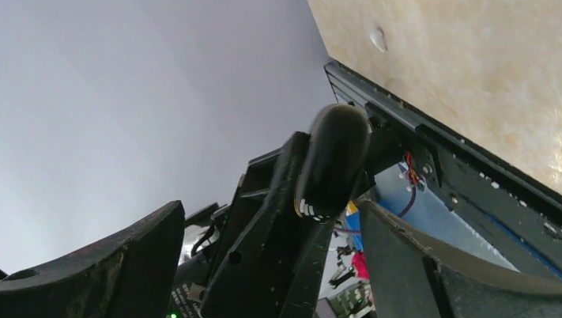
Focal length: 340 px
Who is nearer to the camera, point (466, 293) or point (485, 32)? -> Point (466, 293).
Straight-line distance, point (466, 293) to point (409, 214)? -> 709 millimeters.
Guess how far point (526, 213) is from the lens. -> 324 millimeters.
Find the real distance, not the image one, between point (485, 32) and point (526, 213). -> 183 millimeters.
